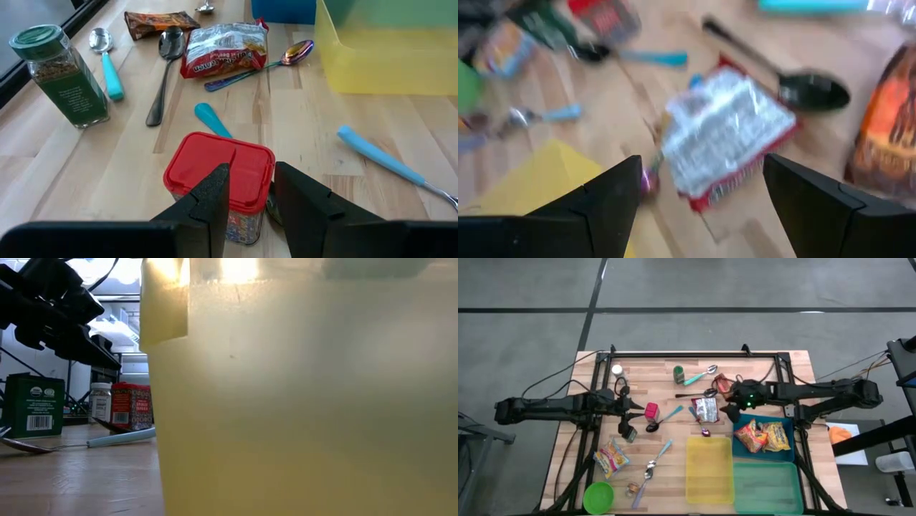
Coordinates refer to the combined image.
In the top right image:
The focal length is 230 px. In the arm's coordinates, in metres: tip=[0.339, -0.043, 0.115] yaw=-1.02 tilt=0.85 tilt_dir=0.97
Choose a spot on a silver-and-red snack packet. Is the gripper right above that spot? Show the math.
Silver-and-red snack packet: pixel (730, 133)
Where the gripper would land: (754, 195)
Error right in the image: about -0.002 m
Error up in the image: about 0.039 m
Image right, in the arm's axes = (cos(yaw), sin(yaw)) = (cos(-1.02), sin(-1.02)) = (0.523, -0.852)
Image up, in the arm's axes = (-sin(yaw), cos(yaw)) = (0.852, 0.523)
Move = error right * image right + error up * image up = -0.002 * (0.523, -0.852) + 0.039 * (0.852, 0.523) = (0.032, 0.022) m
Target = tip + move = (0.339, -0.043) + (0.032, 0.022) = (0.371, -0.021) m
Length of the move = sqrt(0.032^2 + 0.022^2) = 0.039 m
Lined up (within 0.02 m)? 0.039 >= 0.02, so no
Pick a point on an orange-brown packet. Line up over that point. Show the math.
Orange-brown packet: pixel (888, 129)
Where the gripper would land: (754, 195)
Error right in the image: about 0.109 m
Error up in the image: about 0.044 m
Image right, in the arm's axes = (cos(yaw), sin(yaw)) = (cos(-1.02), sin(-1.02)) = (0.523, -0.852)
Image up, in the arm's axes = (-sin(yaw), cos(yaw)) = (0.852, 0.523)
Move = error right * image right + error up * image up = 0.109 * (0.523, -0.852) + 0.044 * (0.852, 0.523) = (0.094, -0.070) m
Target = tip + move = (0.339, -0.043) + (0.094, -0.070) = (0.433, -0.113) m
Length of the move = sqrt(0.094^2 + (-0.070)^2) = 0.117 m
Already lined up (within 0.02 m)? 0.117 >= 0.02, so no
